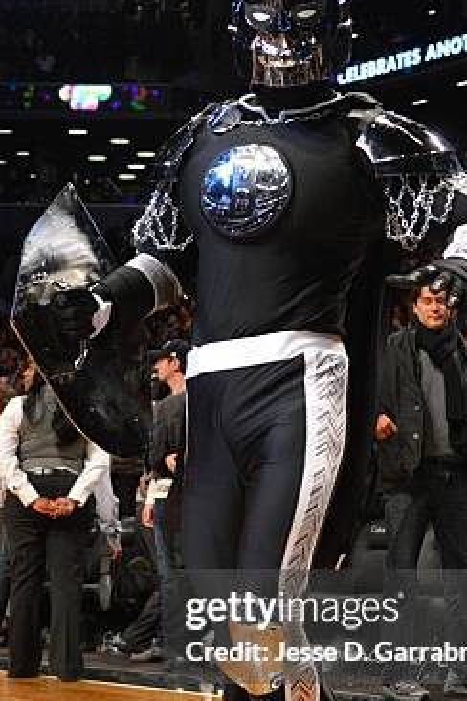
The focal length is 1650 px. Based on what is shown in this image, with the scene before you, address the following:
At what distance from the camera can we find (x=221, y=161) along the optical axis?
359 cm

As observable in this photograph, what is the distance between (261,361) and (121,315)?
1.21ft

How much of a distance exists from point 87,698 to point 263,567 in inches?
161

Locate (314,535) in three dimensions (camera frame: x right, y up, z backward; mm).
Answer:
(172, -391, -3487)

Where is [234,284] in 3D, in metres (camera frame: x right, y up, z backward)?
(0.00, 0.14, -3.55)

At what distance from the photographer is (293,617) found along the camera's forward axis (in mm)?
3464

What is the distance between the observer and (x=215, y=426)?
11.6 feet

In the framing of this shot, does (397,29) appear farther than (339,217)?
Yes

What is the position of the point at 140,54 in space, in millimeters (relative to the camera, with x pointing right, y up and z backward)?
(-2030, 6462, -36571)

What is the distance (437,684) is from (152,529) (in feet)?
7.22

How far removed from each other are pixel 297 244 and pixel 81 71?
111ft

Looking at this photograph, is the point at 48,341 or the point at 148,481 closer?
the point at 48,341

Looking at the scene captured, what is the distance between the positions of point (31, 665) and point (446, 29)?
27085 mm

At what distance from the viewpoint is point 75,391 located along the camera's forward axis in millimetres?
3645

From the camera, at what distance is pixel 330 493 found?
11.5 feet

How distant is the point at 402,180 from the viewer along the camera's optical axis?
11.7ft

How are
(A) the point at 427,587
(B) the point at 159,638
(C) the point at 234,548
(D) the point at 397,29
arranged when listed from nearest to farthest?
(C) the point at 234,548 < (A) the point at 427,587 < (B) the point at 159,638 < (D) the point at 397,29

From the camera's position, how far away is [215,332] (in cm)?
358

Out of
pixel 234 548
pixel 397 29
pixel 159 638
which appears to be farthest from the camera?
pixel 397 29

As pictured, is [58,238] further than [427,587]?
No

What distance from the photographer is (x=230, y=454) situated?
3.53 m

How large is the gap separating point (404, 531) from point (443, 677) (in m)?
0.74

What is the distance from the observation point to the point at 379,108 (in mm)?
3717
